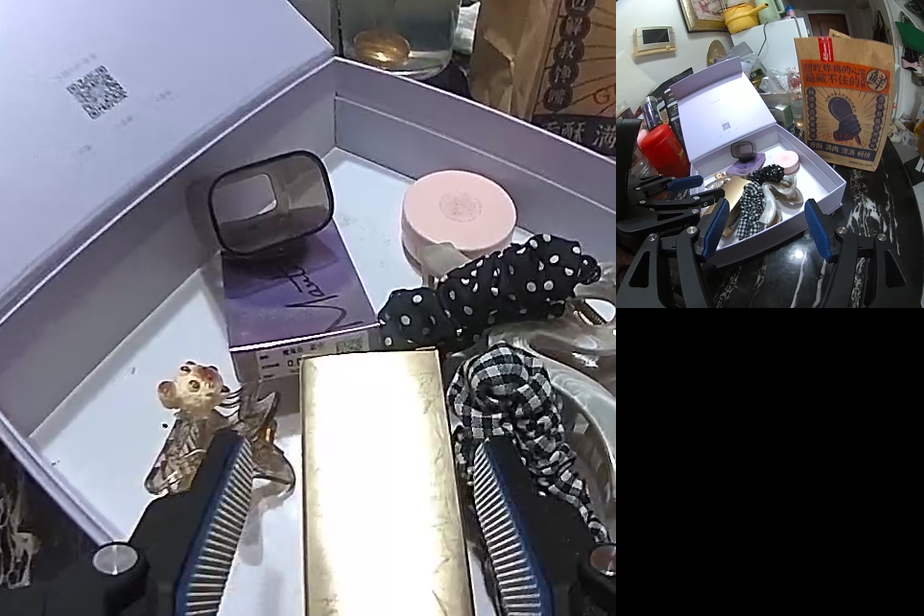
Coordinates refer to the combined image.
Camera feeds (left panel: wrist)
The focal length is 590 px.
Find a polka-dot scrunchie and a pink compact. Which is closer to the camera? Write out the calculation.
Polka-dot scrunchie: at (486, 284), depth ≈ 19.0 cm
Pink compact: at (457, 209), depth ≈ 25.1 cm
Compare the depths: 19.0 < 25.1
Closer: polka-dot scrunchie
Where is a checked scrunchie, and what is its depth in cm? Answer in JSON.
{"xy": [512, 412], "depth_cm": 16.7}
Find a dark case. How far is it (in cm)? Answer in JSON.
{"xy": [262, 206], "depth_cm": 20.0}
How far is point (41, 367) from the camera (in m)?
0.197
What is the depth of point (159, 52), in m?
0.224
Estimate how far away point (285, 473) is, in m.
0.198
